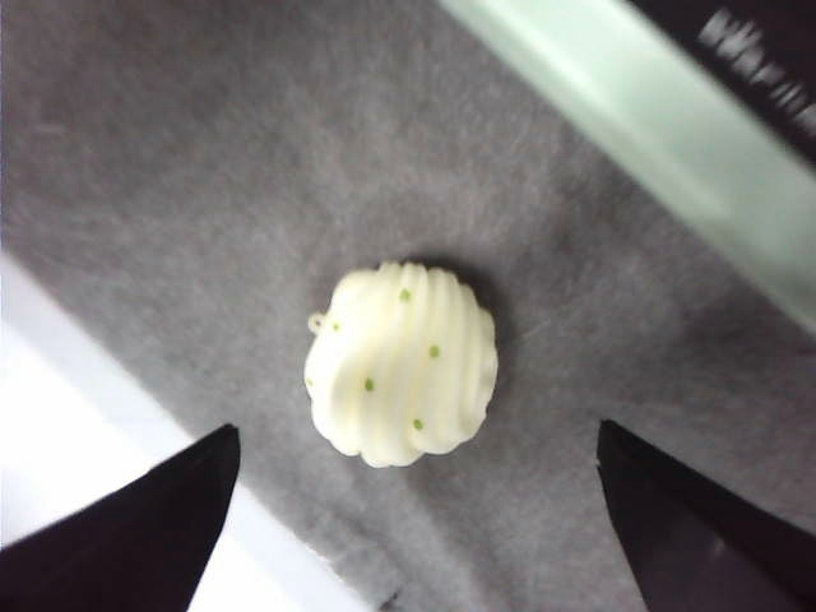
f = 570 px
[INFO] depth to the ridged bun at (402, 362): 5.9in
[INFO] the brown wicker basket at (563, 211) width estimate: brown wicker basket not visible
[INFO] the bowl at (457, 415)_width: not in frame
